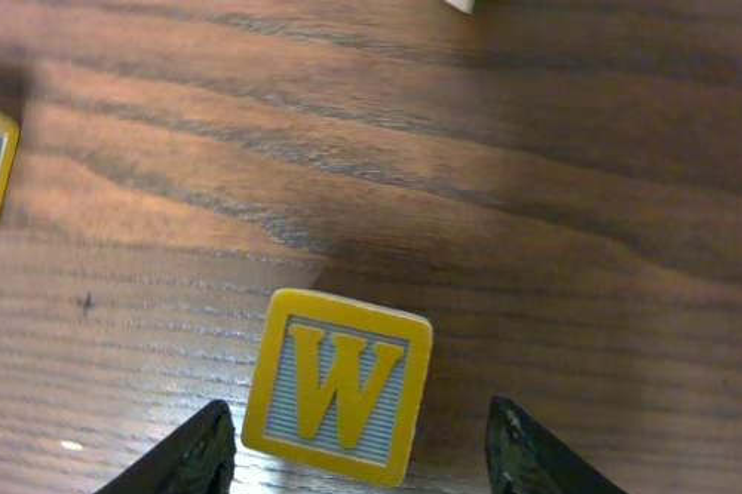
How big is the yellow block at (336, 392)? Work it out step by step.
Physical size ≈ 2.9 cm
Endpoints: (320, 466), (356, 302)
Apparent size = sqrt((356 - 320)^2 + (466 - 302)^2) = 168 px
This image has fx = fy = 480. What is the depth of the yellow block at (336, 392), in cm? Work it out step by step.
Depth = focal length * physical size / apparent size = 480 * 2.9 / 168 = 8.3 cm
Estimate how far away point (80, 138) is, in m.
0.125
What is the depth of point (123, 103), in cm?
12.4
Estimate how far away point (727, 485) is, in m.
0.105
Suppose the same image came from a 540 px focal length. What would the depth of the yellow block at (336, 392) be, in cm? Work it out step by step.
Depth = focal length * physical size / apparent size = 540 * 2.9 / 168 = 9.3 cm
